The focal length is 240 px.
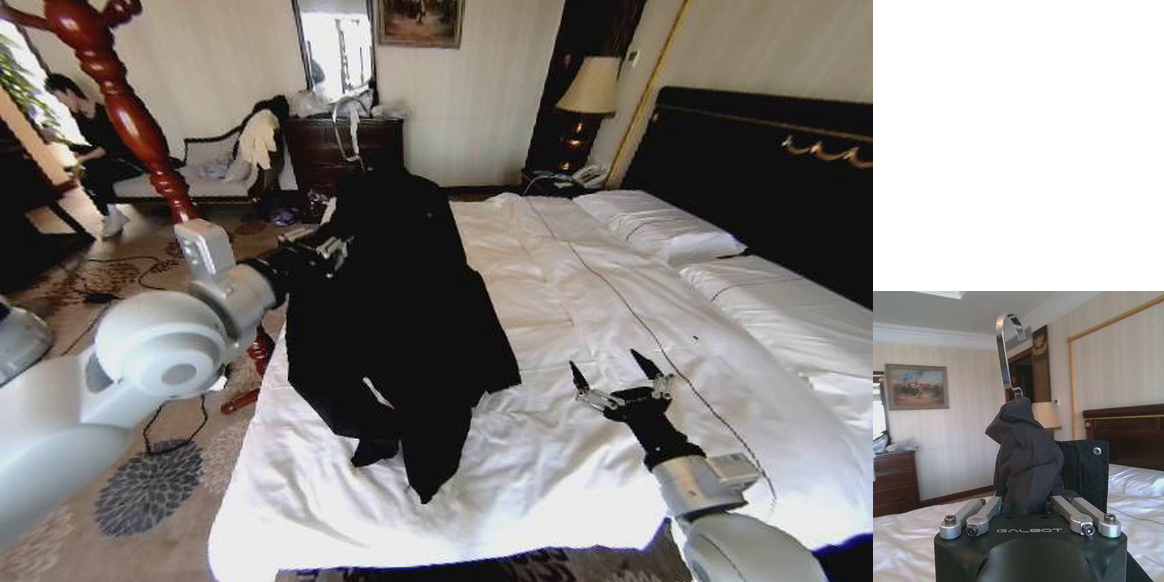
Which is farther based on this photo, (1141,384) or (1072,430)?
(1072,430)

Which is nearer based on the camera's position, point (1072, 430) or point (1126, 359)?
point (1126, 359)

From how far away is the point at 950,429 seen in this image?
359.4 cm

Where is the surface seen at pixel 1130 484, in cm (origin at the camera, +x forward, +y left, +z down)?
(173.6, -80.8, 34.3)

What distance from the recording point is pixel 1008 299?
8.977 feet

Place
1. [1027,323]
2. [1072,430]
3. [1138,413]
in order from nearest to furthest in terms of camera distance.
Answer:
[1138,413] < [1072,430] < [1027,323]

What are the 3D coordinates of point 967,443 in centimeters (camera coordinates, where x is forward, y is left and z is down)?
(373.5, 80.6, 11.9)

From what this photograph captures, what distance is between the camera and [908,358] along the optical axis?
3250 millimetres

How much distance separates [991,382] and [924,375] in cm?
105.4

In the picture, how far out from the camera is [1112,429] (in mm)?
2247

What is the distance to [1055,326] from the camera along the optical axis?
2.834 meters

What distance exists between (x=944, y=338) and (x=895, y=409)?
4.230 feet

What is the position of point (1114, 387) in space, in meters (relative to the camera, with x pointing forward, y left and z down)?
(2.248, -0.891, -0.459)

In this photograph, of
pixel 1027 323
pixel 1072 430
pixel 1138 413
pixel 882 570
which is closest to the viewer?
pixel 882 570

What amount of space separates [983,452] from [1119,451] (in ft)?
7.378

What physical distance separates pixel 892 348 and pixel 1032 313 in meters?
1.922

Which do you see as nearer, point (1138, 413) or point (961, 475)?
point (1138, 413)

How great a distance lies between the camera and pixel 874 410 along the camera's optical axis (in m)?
3.010

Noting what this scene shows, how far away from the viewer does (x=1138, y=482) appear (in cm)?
170.4

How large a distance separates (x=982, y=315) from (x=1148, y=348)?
208.8cm

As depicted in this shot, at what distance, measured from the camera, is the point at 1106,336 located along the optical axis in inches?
89.15

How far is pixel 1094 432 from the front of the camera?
2436mm

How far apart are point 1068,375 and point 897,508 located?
100.30 inches
